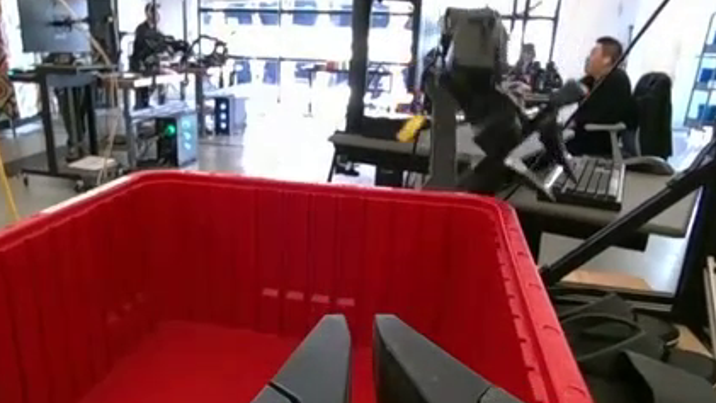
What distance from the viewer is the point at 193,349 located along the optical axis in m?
0.62

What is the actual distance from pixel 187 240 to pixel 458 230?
0.32 metres

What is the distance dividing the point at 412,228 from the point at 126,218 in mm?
316

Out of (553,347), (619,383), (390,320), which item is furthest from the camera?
(619,383)

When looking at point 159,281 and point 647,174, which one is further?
point 647,174

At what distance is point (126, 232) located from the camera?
0.58m

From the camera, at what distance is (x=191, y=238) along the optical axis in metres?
0.66

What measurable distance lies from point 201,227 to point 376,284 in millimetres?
222

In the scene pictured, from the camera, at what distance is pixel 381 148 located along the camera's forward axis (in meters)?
1.24

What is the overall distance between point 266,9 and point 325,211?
4672 millimetres

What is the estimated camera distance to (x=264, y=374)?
0.58 m

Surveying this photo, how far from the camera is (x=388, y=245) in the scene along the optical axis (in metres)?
0.63

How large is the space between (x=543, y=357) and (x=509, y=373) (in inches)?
2.23

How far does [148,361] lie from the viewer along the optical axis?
585 millimetres

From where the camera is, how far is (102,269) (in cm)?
54.2

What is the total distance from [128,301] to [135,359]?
0.07 metres

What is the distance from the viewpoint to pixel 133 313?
0.60 meters

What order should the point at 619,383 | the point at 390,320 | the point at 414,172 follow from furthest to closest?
the point at 414,172 → the point at 619,383 → the point at 390,320

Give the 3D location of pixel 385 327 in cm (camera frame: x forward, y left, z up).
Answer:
(9.6, -0.5, -2.2)

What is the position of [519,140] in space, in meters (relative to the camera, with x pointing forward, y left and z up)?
(0.662, -0.185, 0.070)

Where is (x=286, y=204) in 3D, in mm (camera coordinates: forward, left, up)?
(635, 84, -4)

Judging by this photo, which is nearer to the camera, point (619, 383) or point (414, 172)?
point (619, 383)

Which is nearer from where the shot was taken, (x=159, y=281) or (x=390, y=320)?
(x=390, y=320)
